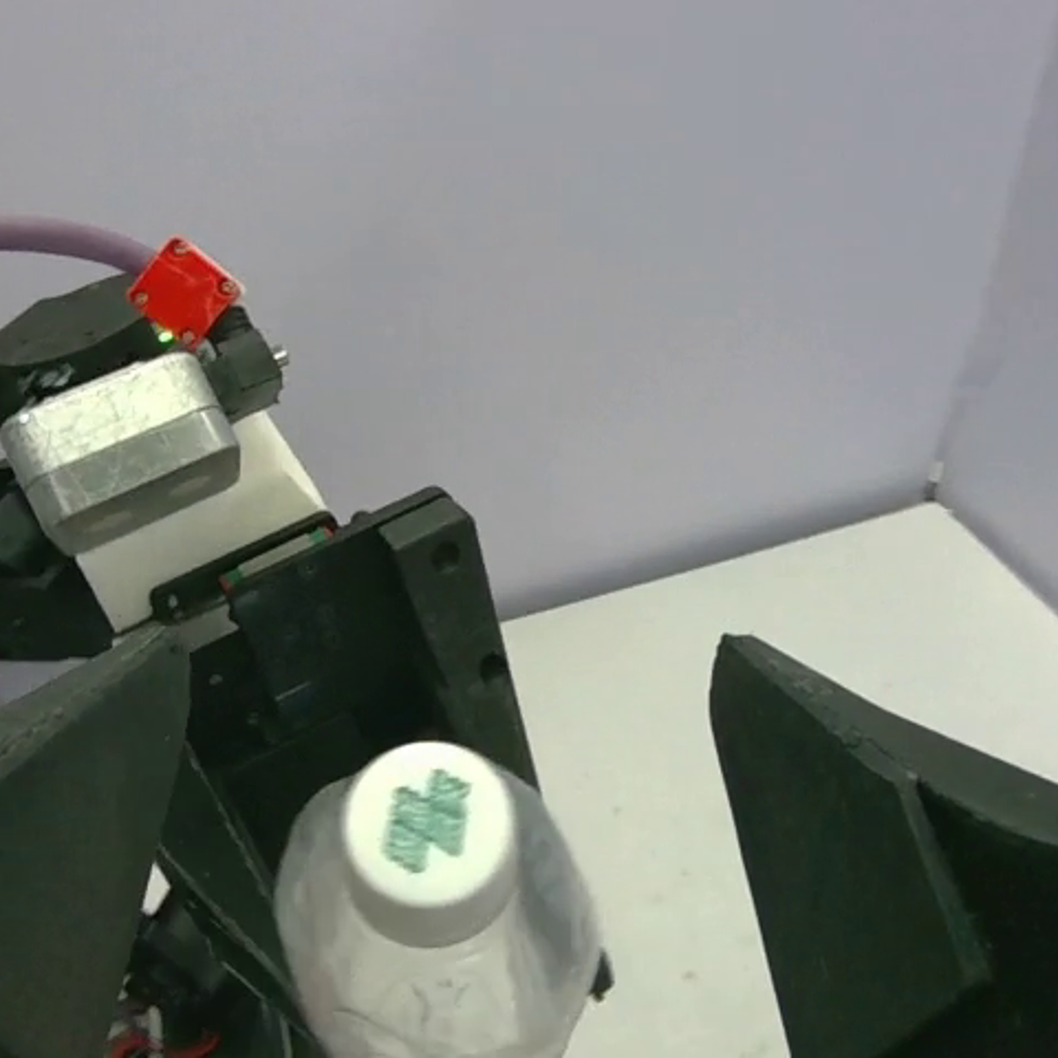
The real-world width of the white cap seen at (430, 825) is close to 2.9 cm.
